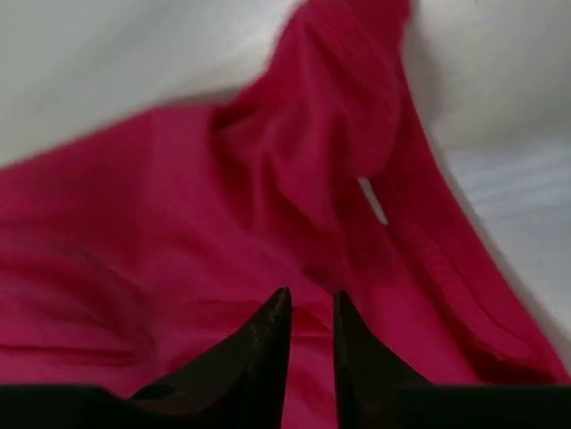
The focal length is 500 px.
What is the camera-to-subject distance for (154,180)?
0.729ft

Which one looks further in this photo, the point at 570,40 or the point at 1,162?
the point at 1,162

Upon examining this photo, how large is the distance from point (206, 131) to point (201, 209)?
0.034m

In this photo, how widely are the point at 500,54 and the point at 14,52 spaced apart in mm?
203

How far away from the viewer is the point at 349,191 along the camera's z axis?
0.177 meters

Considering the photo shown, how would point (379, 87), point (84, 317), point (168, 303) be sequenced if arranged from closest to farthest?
point (379, 87) → point (168, 303) → point (84, 317)

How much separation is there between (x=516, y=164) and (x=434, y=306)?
6.4 centimetres

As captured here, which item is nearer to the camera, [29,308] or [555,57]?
[555,57]

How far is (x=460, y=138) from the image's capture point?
0.515 ft

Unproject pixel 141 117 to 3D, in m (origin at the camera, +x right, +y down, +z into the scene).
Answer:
(-0.059, -0.040, 0.214)

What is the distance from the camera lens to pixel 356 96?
155mm

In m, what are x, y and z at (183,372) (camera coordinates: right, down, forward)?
(-0.019, 0.029, 0.092)

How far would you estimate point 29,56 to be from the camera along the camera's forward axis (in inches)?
8.99

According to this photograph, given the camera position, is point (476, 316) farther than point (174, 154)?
No

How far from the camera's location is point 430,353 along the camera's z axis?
192mm

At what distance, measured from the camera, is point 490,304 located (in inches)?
7.05

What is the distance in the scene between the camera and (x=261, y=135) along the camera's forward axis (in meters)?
0.179

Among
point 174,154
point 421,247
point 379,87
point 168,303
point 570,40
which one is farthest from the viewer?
point 168,303

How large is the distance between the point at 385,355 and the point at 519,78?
0.312ft

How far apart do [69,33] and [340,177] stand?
128 mm

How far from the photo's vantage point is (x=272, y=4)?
0.164 metres

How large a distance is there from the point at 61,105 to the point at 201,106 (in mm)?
80

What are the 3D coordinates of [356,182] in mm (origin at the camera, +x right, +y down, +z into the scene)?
(25, -11, 176)
